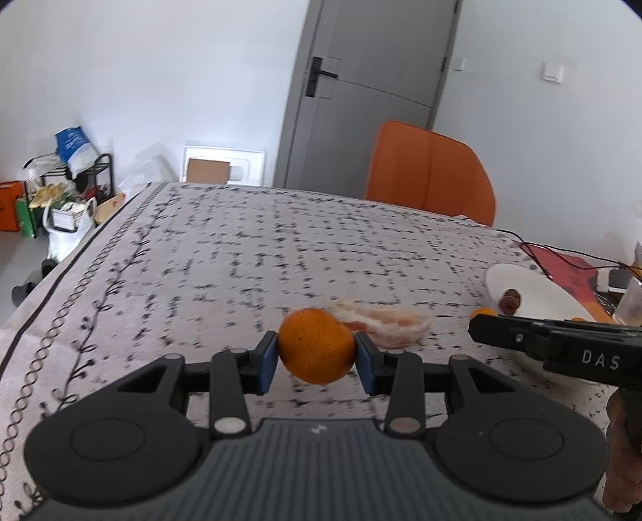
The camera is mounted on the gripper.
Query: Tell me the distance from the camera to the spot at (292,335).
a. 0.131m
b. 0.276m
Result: a. 0.131m
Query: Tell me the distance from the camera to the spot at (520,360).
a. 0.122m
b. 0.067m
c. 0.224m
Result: c. 0.224m
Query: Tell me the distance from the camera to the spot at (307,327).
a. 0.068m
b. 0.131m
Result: b. 0.131m
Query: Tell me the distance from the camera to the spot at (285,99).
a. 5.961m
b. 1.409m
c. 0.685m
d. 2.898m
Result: b. 1.409m
